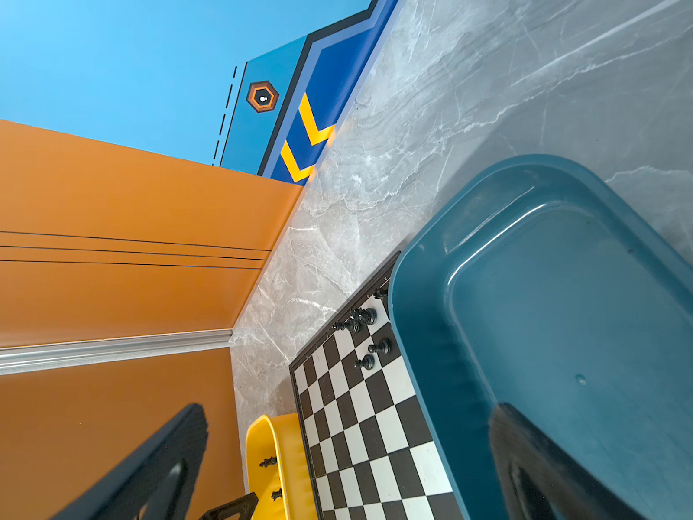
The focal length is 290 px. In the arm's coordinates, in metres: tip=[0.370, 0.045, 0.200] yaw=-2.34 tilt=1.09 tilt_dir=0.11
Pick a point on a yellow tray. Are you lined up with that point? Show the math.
Yellow tray: at (285, 477)
Where the gripper would land if lowered straight down: (566, 353)
Error right in the image ≈ -0.333 m
Error up in the image ≈ -0.200 m
Image right, in the arm's axes = (cos(yaw), sin(yaw)) = (cos(-2.34), sin(-2.34)) = (-0.696, -0.718)
Image up, in the arm's axes = (-sin(yaw), cos(yaw)) = (0.718, -0.696)
Move = error right * image right + error up * image up = -0.333 * (-0.696, -0.718) + (-0.200) * (0.718, -0.696) = (0.088, 0.378) m
Goal = tip + move = (0.370, 0.045) + (0.088, 0.378) = (0.458, 0.423) m
Length of the move = sqrt(0.088^2 + 0.378^2) = 0.388 m
Lined up (within 0.02 m)? 0.388 >= 0.02, so no
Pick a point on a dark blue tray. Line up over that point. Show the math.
Dark blue tray: at (551, 311)
Where the gripper would land if lowered straight down: (566, 353)
Error right in the image ≈ -0.007 m
Error up in the image ≈ 0.026 m
Image right, in the arm's axes = (cos(yaw), sin(yaw)) = (cos(-2.34), sin(-2.34)) = (-0.696, -0.718)
Image up, in the arm's axes = (-sin(yaw), cos(yaw)) = (0.718, -0.696)
Move = error right * image right + error up * image up = -0.007 * (-0.696, -0.718) + 0.026 * (0.718, -0.696) = (0.024, -0.013) m
Goal = tip + move = (0.370, 0.045) + (0.024, -0.013) = (0.394, 0.032) m
Length of the move = sqrt(0.024^2 + (-0.013)^2) = 0.027 m
Lined up before the move (within 0.02 m)? 0.027 >= 0.02, so no
